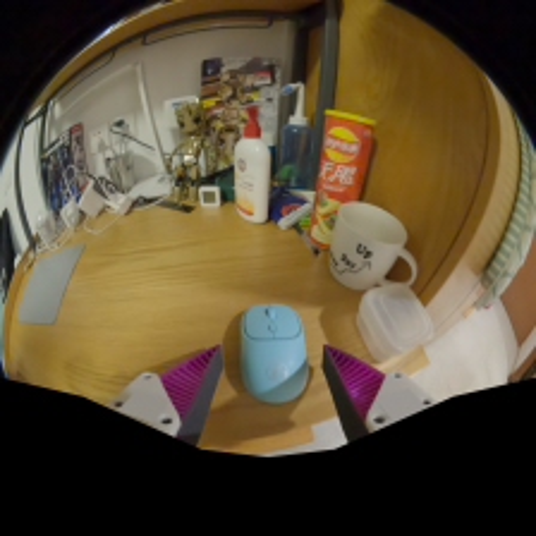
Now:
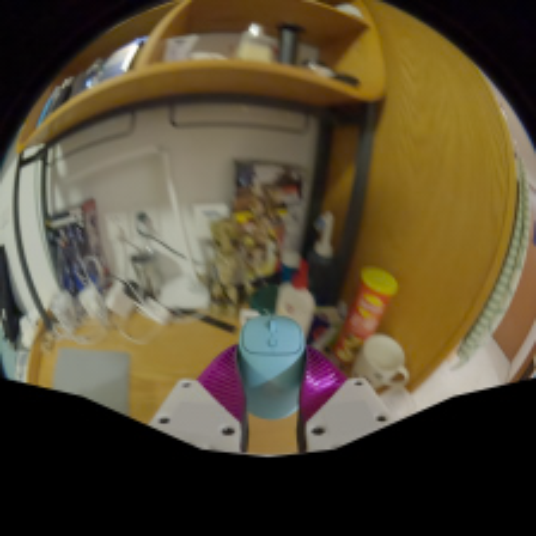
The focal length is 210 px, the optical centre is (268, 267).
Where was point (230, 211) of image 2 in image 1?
[199, 100]
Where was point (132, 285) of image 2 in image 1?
[100, 179]
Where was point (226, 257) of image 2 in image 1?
[189, 137]
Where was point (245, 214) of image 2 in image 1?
[213, 99]
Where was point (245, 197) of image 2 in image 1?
[213, 84]
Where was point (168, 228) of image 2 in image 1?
[143, 128]
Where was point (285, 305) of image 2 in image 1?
[238, 162]
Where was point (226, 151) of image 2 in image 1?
[198, 56]
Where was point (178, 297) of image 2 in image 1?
[145, 189]
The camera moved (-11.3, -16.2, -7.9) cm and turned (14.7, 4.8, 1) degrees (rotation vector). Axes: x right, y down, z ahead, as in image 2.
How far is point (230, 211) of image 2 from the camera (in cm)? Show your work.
In image 1: (199, 100)
Lens distortion: too large to triangulate
Depth ≈ 51.6 cm
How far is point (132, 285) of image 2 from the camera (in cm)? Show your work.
In image 1: (100, 179)
Lens distortion: too large to triangulate
Depth ≈ 43.1 cm
